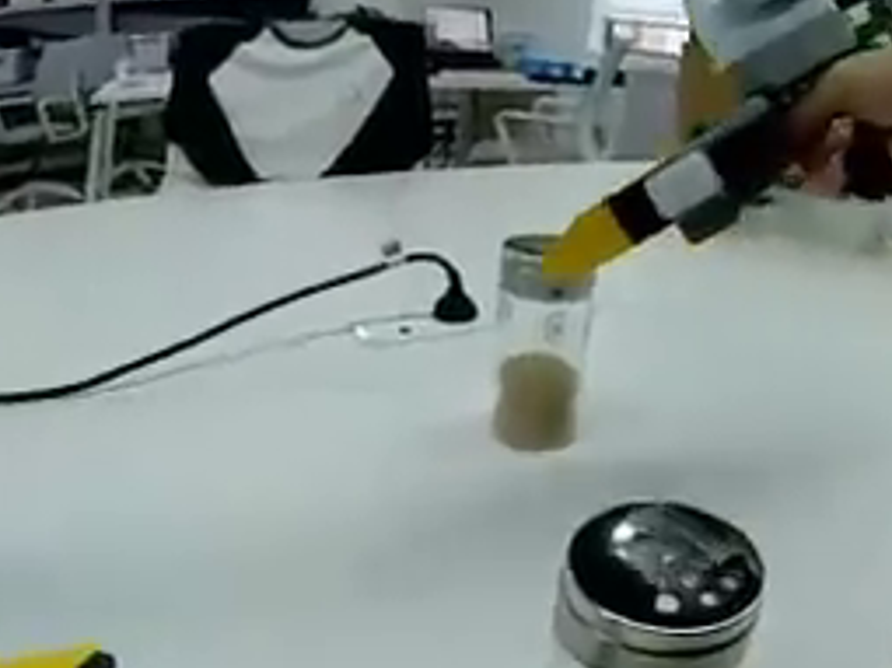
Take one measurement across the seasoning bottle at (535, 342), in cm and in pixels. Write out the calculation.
Physical size ≈ 5.1 cm
Endpoints: (496, 341), (584, 344)
Size in pixels = √((584 − 496)² + (344 − 341)²) = 88 px
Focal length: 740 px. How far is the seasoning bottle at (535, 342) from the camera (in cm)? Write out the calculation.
Depth = focal length × physical size / size in pixels = 740 × 5.1 / 88 = 42.9 cm
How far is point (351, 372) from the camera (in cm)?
52.6
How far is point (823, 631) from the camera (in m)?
0.309
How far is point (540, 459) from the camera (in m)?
0.439
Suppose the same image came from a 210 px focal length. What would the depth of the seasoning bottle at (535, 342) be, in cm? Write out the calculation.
Depth = focal length × physical size / size in pixels = 210 × 5.1 / 88 = 12.2 cm
